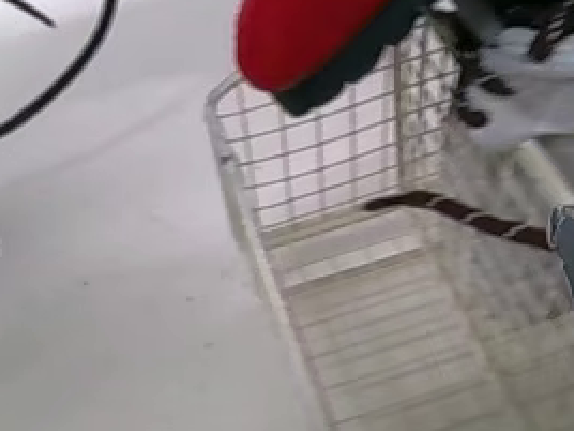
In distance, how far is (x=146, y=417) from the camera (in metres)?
0.334

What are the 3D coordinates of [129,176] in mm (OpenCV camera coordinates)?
(-79, -19, 419)

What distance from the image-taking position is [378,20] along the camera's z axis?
0.174 meters

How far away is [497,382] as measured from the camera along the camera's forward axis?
0.335m

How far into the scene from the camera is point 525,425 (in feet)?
1.051

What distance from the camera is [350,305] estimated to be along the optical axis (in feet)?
1.195

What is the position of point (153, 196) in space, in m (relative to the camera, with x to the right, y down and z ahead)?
(-0.066, -0.009, 0.410)

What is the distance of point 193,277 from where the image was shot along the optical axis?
0.378 meters

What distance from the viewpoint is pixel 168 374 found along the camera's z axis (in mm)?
347

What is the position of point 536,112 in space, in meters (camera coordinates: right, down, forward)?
(0.053, -0.022, 0.181)

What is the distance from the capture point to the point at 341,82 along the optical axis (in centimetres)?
19.6

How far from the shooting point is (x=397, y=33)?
17.6 centimetres
